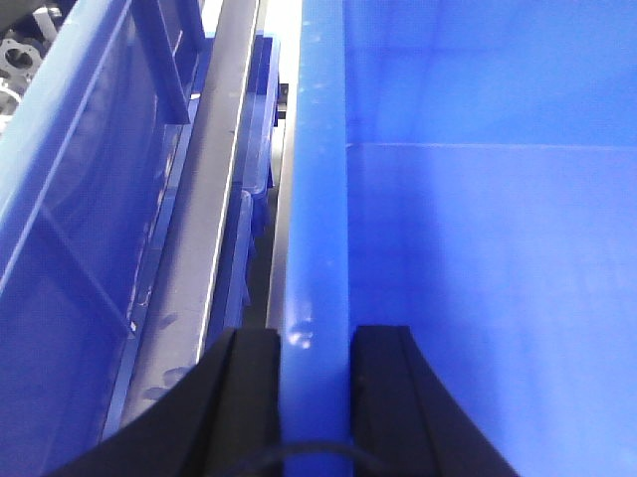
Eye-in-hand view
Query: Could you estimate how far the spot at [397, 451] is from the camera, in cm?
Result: 7.2 cm, roughly.
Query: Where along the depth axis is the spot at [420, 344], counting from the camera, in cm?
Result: 27.4 cm, roughly.
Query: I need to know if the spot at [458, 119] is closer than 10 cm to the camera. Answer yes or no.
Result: no
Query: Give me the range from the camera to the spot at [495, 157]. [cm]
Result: Roughly 33.5 cm.
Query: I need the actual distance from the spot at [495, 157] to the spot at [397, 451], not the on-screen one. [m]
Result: My estimate is 0.297 m.
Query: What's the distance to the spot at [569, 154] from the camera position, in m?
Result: 0.335 m from the camera.
